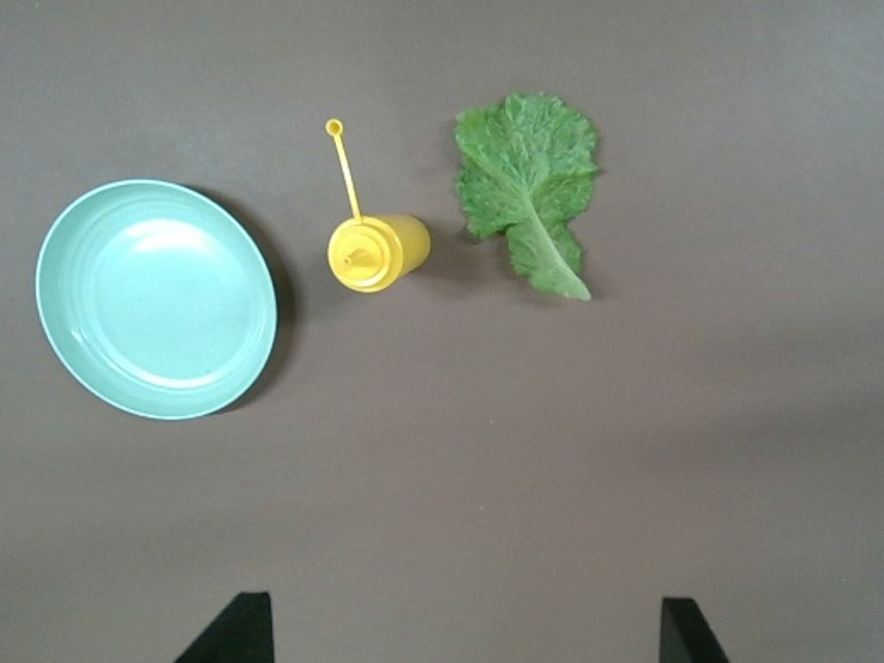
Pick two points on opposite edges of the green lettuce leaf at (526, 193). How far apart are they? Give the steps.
Actual size ≈ 14.0 cm
Opposite edges: (526, 96), (526, 276)
Apparent size = 276 − 96 = 180 px
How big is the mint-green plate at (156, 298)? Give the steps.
Actual size ≈ 20.0 cm
Opposite edges: (65, 209), (246, 390)
Apparent size = √((246 − 65)² + (390 − 209)²) = 256 px
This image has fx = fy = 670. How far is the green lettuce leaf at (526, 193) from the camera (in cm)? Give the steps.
Depth = focal length × actual size ÷ apparent size = 670 × 14.0 ÷ 180 = 52.1 cm
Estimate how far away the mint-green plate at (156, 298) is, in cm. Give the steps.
Depth = focal length × actual size ÷ apparent size = 670 × 20.0 ÷ 256 = 52.3 cm
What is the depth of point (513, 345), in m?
0.572
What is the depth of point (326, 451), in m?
0.597
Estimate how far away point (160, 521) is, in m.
0.615
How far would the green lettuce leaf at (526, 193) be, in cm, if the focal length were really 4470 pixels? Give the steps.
Depth = focal length × actual size ÷ apparent size = 4470 × 14.0 ÷ 180 = 347.7 cm
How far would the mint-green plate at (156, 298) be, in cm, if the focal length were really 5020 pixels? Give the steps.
Depth = focal length × actual size ÷ apparent size = 5020 × 20.0 ÷ 256 = 392.2 cm
